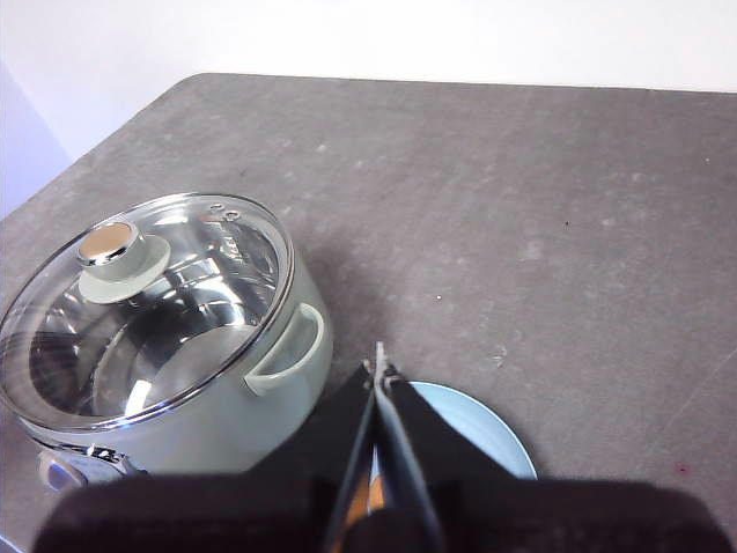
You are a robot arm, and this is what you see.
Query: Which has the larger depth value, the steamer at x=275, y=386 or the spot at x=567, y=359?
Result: spot at x=567, y=359
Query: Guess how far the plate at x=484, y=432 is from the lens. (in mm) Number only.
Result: 406
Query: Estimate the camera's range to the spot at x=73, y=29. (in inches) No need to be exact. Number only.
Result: 45
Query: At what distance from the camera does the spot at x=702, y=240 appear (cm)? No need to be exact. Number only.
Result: 50
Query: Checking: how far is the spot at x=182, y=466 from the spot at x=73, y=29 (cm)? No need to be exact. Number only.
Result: 113
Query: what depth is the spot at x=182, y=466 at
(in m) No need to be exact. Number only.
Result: 0.38
